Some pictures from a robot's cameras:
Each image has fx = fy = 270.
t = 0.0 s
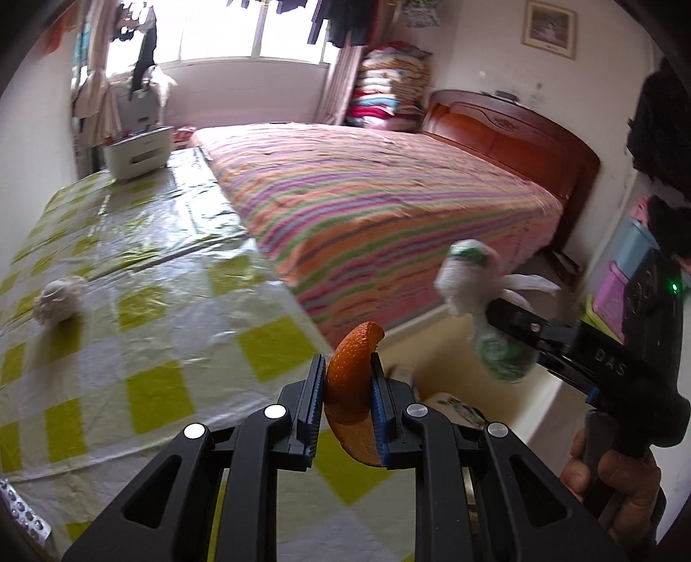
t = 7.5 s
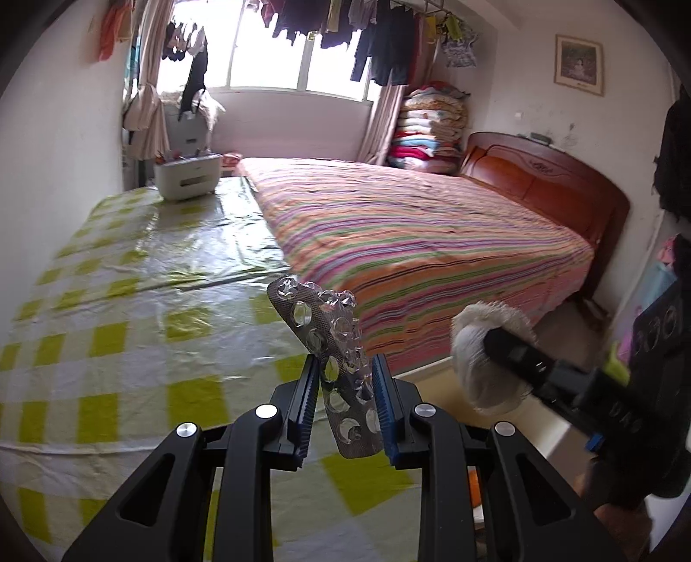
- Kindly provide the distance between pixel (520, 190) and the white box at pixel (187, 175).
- 227.6 cm
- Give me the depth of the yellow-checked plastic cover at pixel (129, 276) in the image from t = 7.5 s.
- 31.6 cm
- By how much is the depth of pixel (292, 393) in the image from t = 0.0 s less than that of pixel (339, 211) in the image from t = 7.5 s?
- 54.5 cm
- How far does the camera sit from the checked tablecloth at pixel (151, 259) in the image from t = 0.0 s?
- 27.2 cm
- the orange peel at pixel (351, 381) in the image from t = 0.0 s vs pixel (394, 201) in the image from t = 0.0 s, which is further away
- pixel (394, 201) in the image from t = 0.0 s
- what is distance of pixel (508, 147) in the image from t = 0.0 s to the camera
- 156.8 cm
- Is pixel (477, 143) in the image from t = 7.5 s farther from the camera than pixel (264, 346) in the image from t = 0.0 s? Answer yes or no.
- yes
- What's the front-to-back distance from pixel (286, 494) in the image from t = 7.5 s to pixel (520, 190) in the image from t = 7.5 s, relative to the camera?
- 158.7 cm
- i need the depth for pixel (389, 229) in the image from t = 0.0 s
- 43.4 cm
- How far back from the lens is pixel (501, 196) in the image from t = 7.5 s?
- 181.4 cm
